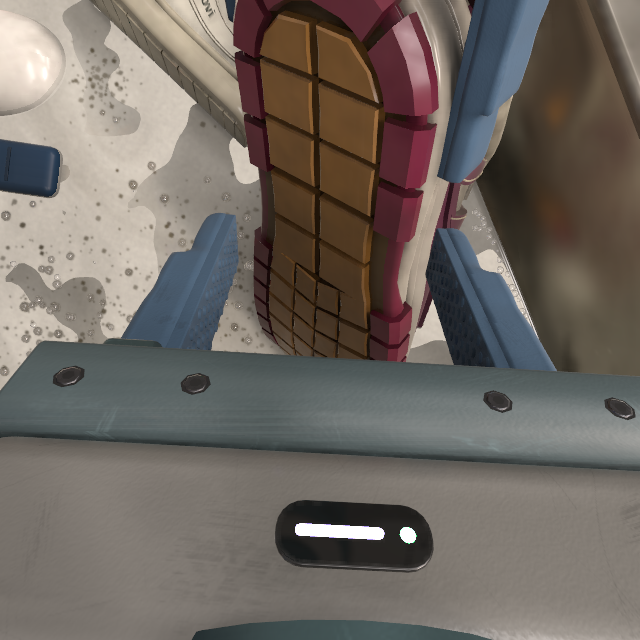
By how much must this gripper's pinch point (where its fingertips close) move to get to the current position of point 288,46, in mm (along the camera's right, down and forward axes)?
(-17, -72, -3)

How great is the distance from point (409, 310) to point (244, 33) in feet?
0.47

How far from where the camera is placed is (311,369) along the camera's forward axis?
76 mm

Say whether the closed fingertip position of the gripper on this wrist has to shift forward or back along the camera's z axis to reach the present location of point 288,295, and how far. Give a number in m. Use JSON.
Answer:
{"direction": "forward", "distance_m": 0.115}

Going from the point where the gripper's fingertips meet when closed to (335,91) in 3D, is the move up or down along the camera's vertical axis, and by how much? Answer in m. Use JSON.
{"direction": "up", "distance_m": 0.055}

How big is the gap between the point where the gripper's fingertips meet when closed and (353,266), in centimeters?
5.2

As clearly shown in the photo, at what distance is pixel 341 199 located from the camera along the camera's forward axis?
18.9 centimetres

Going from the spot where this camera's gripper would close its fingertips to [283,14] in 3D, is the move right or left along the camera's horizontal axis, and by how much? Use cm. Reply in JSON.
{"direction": "left", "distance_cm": 1.8}

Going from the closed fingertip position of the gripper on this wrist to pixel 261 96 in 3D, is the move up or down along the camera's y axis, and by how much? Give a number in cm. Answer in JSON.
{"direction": "up", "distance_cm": 6.8}

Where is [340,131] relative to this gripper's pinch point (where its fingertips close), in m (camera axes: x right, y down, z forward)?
(0.003, -0.044, 0.005)

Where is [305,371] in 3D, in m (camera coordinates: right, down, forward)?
(-0.003, 0.009, 0.076)

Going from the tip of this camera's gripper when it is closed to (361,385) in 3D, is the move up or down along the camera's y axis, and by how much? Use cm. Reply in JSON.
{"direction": "down", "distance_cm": 3.9}

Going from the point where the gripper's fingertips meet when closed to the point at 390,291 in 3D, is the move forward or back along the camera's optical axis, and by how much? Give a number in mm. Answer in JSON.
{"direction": "forward", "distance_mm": 50}

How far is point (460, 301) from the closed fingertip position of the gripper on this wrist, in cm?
5.6

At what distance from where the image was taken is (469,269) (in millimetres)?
132

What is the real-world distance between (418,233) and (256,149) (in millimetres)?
87

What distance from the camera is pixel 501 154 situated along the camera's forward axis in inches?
11.97

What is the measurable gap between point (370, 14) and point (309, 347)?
0.21 meters

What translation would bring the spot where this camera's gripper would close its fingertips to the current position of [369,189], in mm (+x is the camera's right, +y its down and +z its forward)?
(15, -25, 13)

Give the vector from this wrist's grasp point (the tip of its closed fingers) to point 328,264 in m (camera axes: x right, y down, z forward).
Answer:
(-0.001, -0.001, 0.064)
